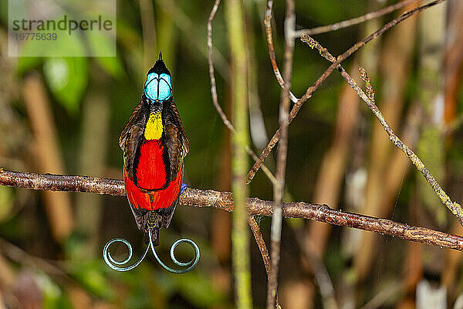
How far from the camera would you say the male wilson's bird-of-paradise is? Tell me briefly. The male wilson's bird-of-paradise has a depth from the camera of 589mm.
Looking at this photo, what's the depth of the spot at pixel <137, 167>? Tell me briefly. Looking through the camera, the spot at pixel <137, 167> is about 587mm away.
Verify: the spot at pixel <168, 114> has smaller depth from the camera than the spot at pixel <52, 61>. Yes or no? yes
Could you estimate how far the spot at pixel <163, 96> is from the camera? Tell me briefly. The distance between the lens and the spot at pixel <163, 96> is 583mm.
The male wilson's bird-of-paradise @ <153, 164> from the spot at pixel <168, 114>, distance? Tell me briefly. The straight-line distance between the male wilson's bird-of-paradise @ <153, 164> and the spot at pixel <168, 114> is 38mm.
